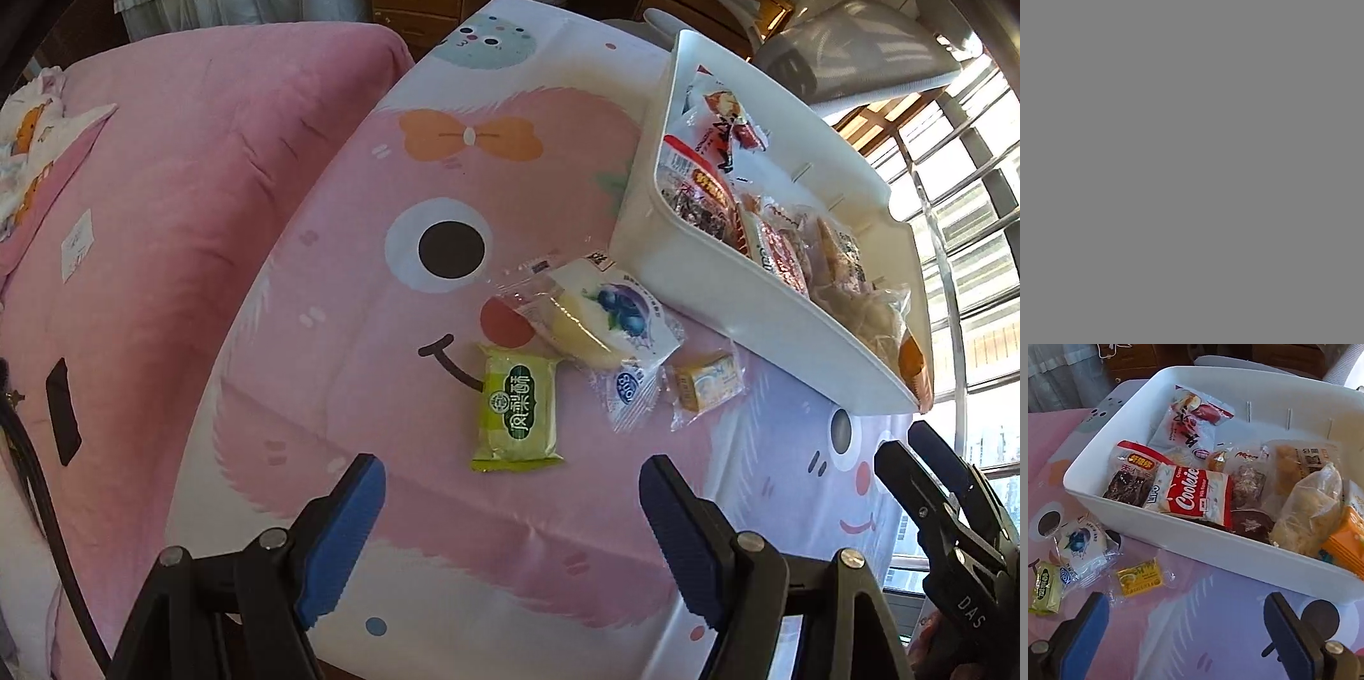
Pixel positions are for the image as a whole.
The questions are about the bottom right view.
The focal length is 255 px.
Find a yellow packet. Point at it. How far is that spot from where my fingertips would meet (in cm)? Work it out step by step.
Where the fingertips would meet: at (1188, 598), depth ≈ 12.9 cm
Yellow packet: at (1141, 575), depth ≈ 23.6 cm
Forward = object depth - fingertip depth = 23.6 - 12.9 = 10.7 cm
Right of the fingertips ≈ -4.3 cm
Down from the fingertips ≈ 0.9 cm
Distance = √(forward² + right² + down²) = √(10.7² + (-4.3)² + 0.9²) = 11.6 cm
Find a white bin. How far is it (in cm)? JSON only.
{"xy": [1226, 551], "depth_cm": 19.0}
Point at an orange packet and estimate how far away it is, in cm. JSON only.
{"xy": [1358, 549], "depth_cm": 12.8}
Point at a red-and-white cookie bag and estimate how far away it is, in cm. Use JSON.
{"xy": [1194, 498], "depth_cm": 22.5}
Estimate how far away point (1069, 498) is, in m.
0.341
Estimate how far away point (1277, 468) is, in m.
0.250
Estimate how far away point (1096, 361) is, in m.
1.200
